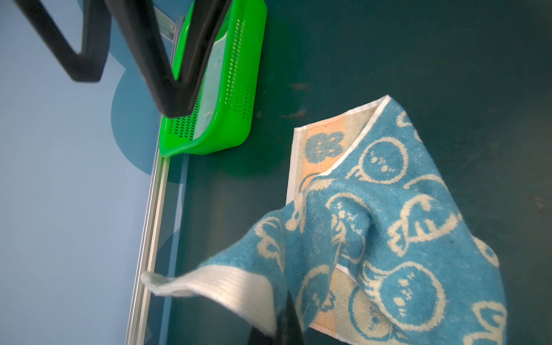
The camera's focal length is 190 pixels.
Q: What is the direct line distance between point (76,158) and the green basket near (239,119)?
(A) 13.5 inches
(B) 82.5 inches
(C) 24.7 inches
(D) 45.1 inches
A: (A)
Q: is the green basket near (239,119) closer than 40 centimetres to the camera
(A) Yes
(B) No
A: (A)
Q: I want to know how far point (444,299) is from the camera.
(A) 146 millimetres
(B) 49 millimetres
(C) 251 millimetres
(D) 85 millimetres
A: (A)
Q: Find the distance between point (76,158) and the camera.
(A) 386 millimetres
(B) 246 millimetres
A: (A)
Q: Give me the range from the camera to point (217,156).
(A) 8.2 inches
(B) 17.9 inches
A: (B)
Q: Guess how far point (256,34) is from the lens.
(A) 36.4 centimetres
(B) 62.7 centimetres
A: (A)
